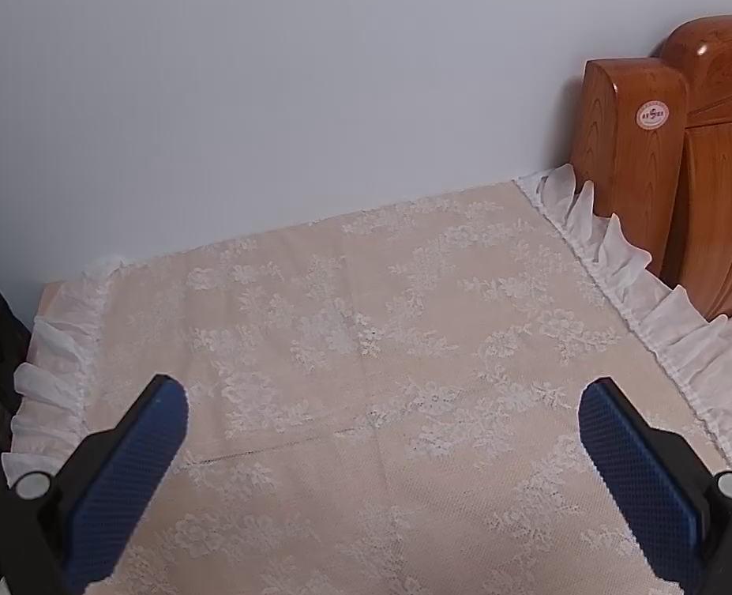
The range from the camera to pixel (x=256, y=535) is thirty-five centimetres.
The camera's distance to pixel (x=138, y=166) is greater than its distance to pixel (x=238, y=421) by seven centimetres.
From the viewpoint of this photo, pixel (x=421, y=283) is fifty-three centimetres away.
